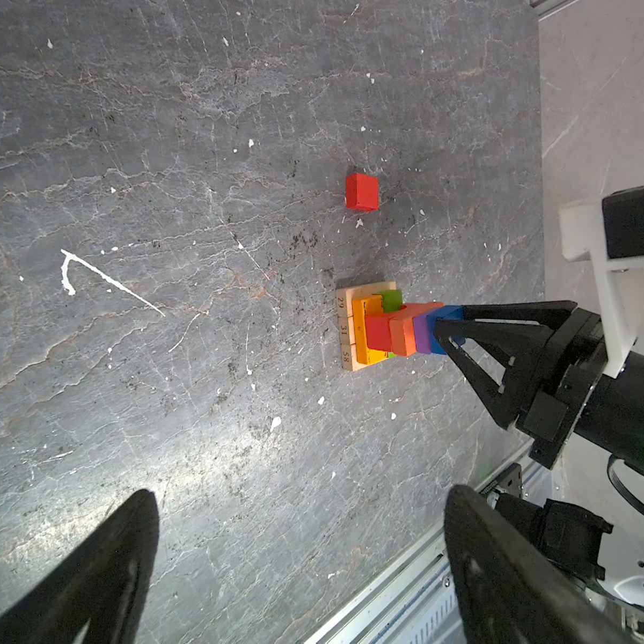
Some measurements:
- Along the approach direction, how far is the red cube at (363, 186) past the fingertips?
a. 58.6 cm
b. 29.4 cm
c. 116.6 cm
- b. 29.4 cm
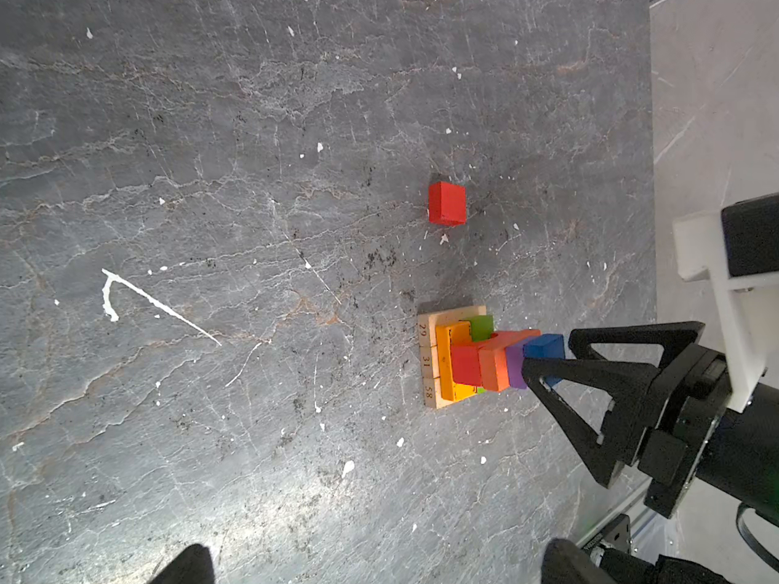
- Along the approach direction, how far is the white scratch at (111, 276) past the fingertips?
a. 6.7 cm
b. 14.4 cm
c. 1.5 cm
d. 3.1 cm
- b. 14.4 cm
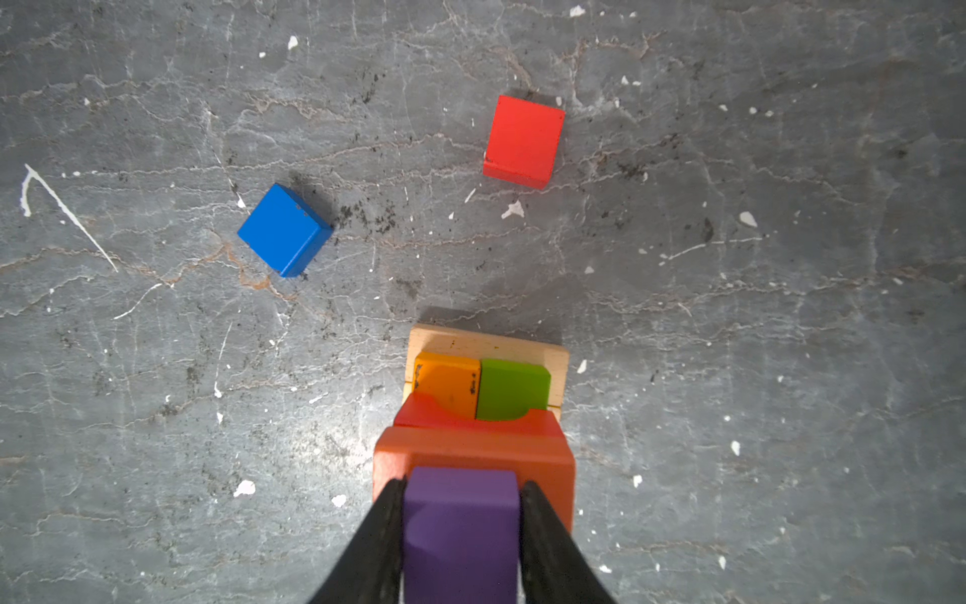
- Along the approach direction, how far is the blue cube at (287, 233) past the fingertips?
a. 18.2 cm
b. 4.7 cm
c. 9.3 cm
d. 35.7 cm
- c. 9.3 cm
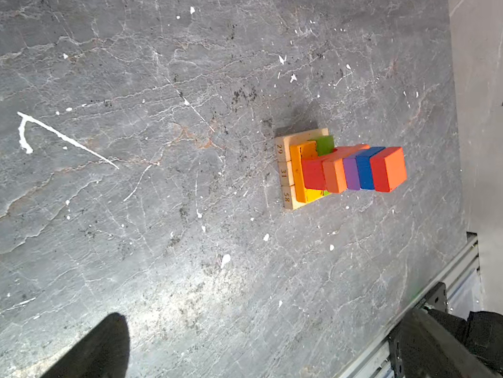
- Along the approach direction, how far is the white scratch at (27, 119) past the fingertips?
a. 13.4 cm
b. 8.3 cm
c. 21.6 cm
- a. 13.4 cm
